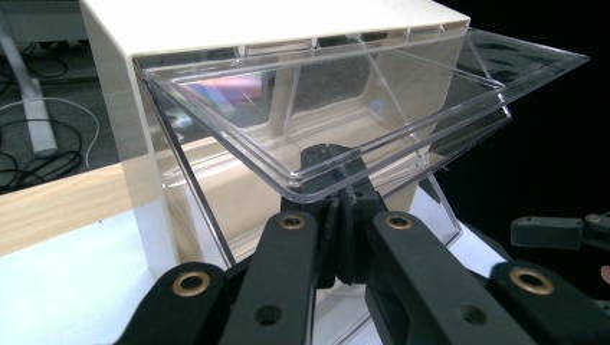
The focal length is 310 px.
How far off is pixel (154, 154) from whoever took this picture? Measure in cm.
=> around 12.5 centimeters
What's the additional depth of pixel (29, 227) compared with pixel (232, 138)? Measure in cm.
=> around 24.2 centimeters
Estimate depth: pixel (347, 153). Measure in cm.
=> around 9.3 centimeters
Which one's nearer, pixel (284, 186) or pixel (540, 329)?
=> pixel (540, 329)
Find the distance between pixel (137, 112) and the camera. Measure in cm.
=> around 11.4 centimeters
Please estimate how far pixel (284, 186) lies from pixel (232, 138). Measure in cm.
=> around 2.5 centimeters
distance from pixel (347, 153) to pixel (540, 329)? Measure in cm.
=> around 5.9 centimeters
